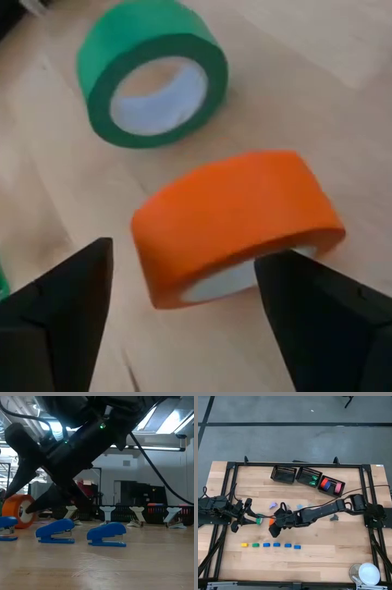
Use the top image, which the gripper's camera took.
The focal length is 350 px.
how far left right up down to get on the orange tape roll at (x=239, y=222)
It needs 0.010 m to the right and 0.020 m up.
